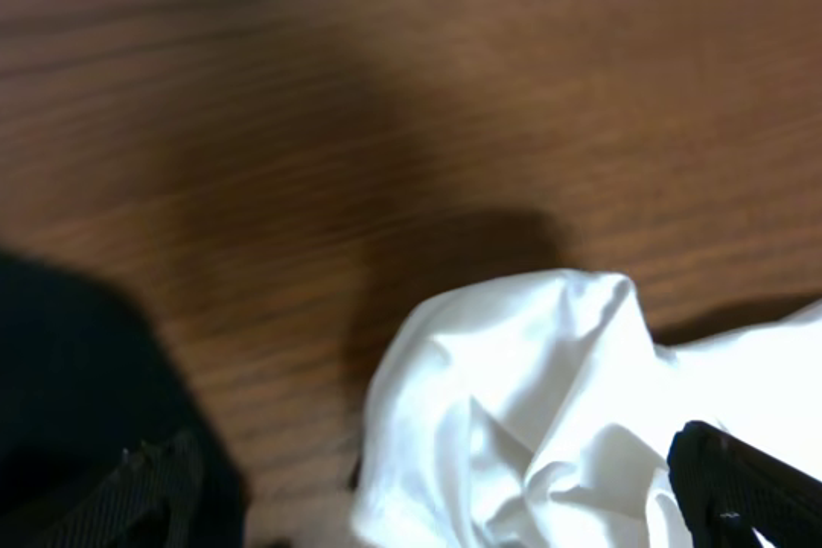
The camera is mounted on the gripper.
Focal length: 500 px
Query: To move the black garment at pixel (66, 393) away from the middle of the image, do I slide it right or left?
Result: Left
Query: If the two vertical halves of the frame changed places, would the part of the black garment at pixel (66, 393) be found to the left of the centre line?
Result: No
